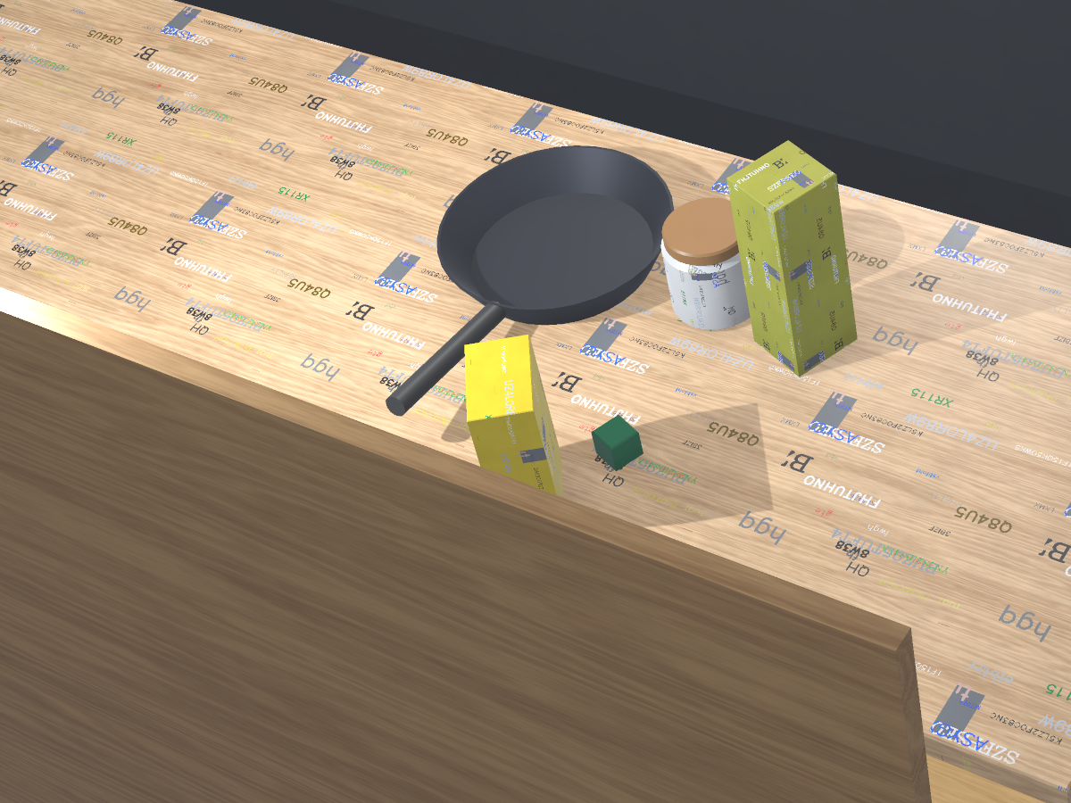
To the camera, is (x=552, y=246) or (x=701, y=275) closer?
(x=701, y=275)

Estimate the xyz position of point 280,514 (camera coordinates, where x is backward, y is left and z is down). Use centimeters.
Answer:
(-177.7, 18.9, 8.4)

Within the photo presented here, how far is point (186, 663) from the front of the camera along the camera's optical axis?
2.091m

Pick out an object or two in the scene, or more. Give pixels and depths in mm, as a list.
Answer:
- cube [617,442]: 2183 mm
- box [793,257]: 2142 mm

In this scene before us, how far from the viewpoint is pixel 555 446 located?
2192 mm

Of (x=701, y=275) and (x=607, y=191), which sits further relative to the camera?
(x=607, y=191)

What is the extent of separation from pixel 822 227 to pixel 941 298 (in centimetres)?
19.6

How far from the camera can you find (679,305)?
2298 millimetres

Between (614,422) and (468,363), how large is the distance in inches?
6.70

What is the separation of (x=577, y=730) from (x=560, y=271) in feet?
2.450

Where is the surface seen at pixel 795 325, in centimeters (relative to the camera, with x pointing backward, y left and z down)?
(-219.5, -23.8, -7.0)

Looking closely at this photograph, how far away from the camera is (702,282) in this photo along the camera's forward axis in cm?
225.3

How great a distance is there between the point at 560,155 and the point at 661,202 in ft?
0.441

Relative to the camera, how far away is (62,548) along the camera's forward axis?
206.7 cm

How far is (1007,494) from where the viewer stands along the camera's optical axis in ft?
6.880

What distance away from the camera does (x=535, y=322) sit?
2.350m

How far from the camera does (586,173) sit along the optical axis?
2466 millimetres
